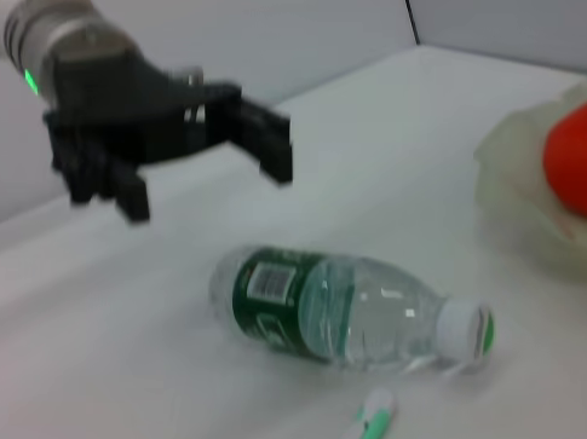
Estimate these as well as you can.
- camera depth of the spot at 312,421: 0.390 m.
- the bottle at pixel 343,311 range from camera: 0.388 m.
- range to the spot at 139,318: 0.552 m.
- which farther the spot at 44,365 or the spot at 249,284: The spot at 44,365.
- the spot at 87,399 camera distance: 0.479 m.
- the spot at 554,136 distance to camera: 0.478 m.
